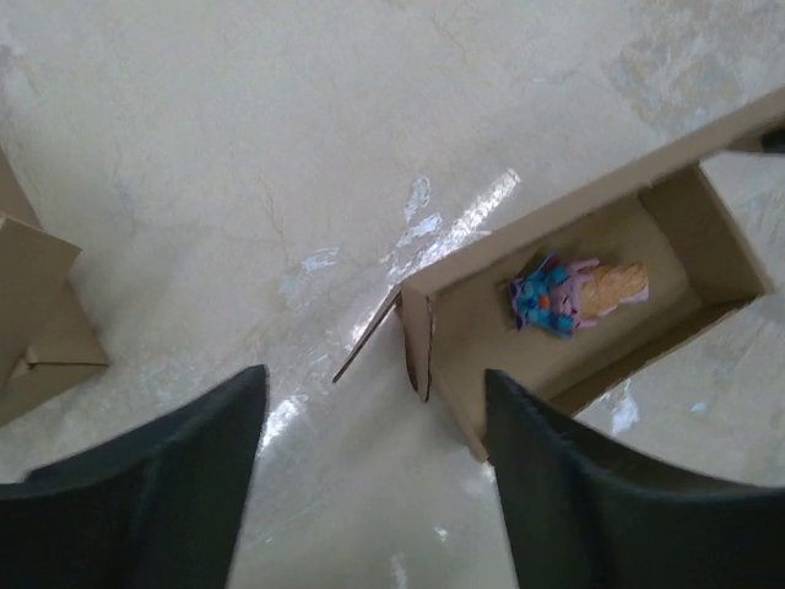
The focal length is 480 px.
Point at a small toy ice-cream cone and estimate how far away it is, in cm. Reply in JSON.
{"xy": [611, 287], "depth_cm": 26.4}
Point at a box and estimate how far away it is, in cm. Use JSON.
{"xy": [655, 214], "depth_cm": 30.4}
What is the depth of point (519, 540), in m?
0.102
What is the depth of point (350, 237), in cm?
30.4
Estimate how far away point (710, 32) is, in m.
0.333
